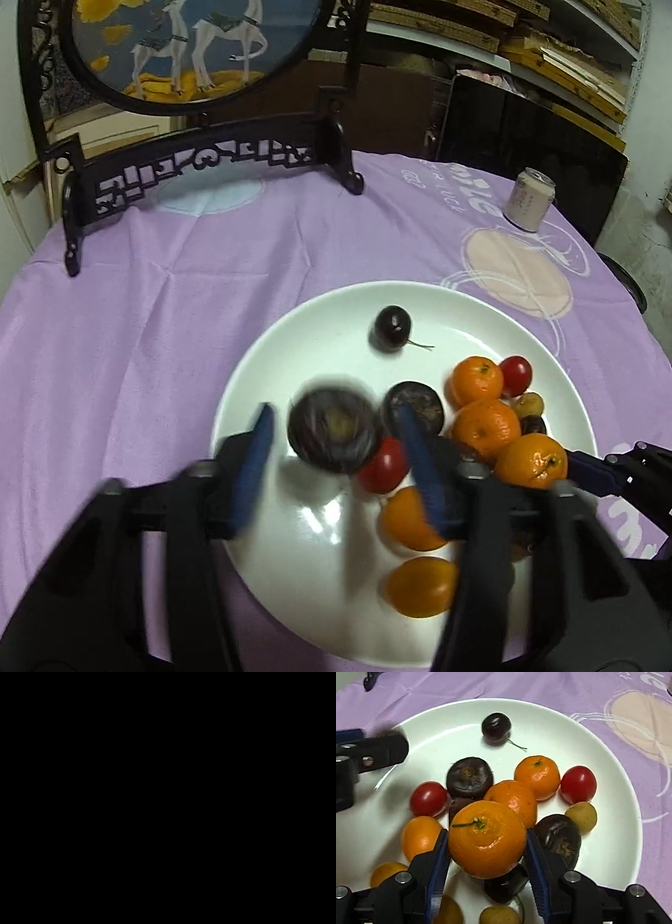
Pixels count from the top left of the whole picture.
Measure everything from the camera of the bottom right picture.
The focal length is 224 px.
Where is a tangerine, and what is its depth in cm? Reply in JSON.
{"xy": [487, 839], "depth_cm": 9.6}
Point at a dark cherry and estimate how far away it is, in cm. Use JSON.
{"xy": [496, 727], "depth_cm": 21.0}
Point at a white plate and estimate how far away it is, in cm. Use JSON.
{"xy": [619, 767], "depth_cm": 16.2}
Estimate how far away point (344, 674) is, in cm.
103.0
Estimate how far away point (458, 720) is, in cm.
23.4
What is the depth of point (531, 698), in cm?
28.6
